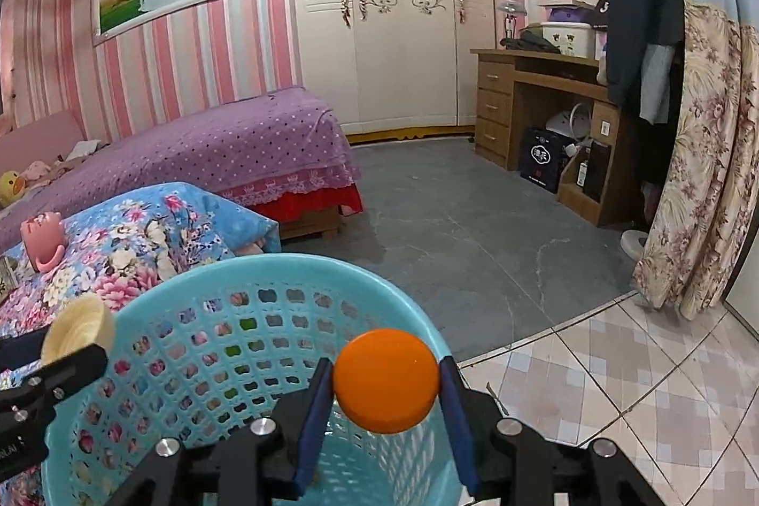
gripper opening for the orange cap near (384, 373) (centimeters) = 3.7
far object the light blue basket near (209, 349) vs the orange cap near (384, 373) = light blue basket
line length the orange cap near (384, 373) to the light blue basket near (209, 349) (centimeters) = 19.6
